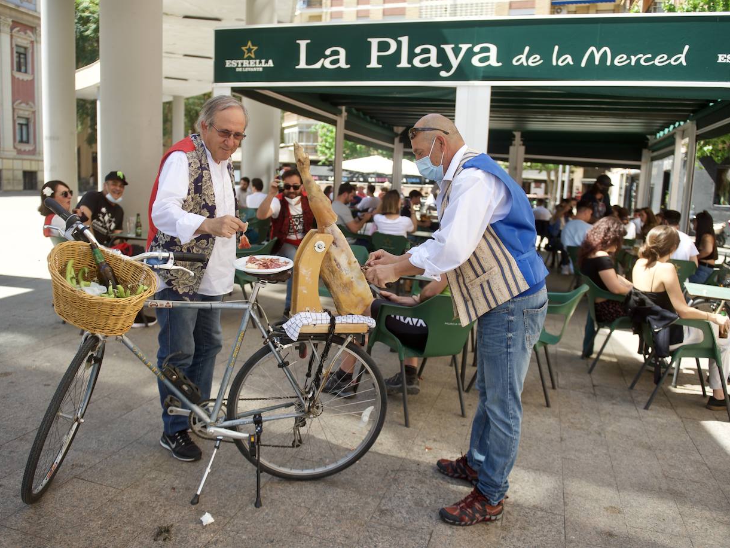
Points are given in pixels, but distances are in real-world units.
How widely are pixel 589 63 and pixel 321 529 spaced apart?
220 inches

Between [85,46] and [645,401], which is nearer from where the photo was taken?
[645,401]

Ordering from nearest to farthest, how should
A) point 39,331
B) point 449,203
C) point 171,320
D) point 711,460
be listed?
point 449,203 < point 171,320 < point 711,460 < point 39,331

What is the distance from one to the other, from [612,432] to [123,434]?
3122mm

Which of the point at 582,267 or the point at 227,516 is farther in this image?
the point at 582,267

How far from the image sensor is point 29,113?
39630mm

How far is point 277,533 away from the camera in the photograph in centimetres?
274

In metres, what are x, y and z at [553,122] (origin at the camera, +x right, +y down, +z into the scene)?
(3.94, -3.17, 12.81)

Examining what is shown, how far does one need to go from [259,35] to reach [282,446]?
568 centimetres

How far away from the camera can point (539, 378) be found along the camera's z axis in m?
5.22

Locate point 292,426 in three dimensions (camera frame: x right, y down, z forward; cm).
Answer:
(-38, 80, 322)

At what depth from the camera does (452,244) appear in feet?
8.34

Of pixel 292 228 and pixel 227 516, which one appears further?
pixel 292 228

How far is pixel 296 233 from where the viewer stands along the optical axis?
6.42 m

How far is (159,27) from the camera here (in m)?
8.05

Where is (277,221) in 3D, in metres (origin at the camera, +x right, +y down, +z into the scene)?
(-0.93, -0.56, 6.48)

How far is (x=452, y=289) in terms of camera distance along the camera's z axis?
9.28 feet

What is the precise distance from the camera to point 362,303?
3.18 meters

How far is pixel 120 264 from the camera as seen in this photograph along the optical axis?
2.77m

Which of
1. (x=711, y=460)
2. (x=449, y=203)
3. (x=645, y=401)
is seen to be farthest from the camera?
(x=645, y=401)

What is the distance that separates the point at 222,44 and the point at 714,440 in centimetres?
664

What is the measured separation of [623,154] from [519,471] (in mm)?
14150

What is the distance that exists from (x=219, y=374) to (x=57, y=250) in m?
2.34
